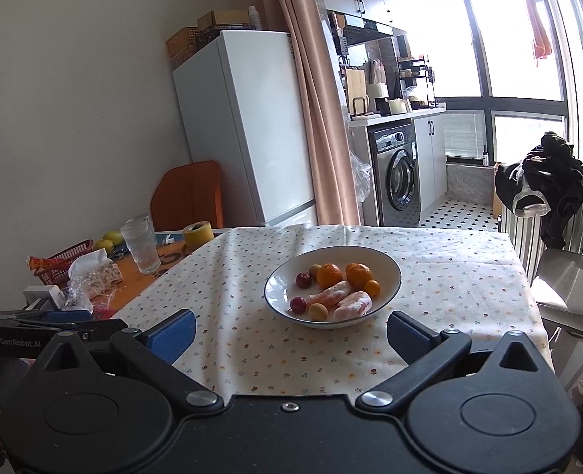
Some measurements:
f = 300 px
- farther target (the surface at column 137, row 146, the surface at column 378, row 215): The surface at column 378, row 215.
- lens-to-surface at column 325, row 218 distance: 1.51 m.
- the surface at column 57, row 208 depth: 1.10 m.
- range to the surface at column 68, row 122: 1.07 m.
